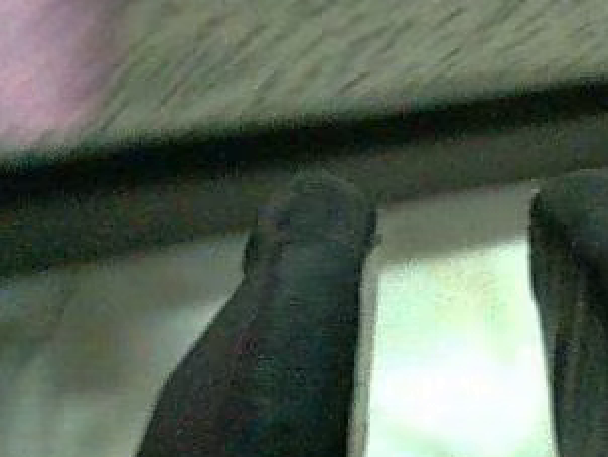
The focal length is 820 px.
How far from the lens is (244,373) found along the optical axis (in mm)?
65

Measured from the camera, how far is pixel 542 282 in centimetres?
9.4

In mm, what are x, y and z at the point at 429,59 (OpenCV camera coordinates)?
(38, -52, 245)

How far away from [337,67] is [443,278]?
399 mm

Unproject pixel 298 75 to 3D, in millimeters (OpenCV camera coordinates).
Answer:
(-1, -45, 238)

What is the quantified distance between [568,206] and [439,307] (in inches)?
20.97

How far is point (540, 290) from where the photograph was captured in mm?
95

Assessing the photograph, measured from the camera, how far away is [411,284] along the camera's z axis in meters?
0.607

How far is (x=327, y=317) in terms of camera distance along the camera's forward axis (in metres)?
0.070

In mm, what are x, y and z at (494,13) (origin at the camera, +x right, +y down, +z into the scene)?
(54, -61, 224)

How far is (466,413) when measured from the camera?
0.596 meters

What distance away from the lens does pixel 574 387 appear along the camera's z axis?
8.0 centimetres

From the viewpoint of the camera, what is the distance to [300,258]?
7.5 centimetres

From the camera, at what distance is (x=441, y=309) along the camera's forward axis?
2.000ft
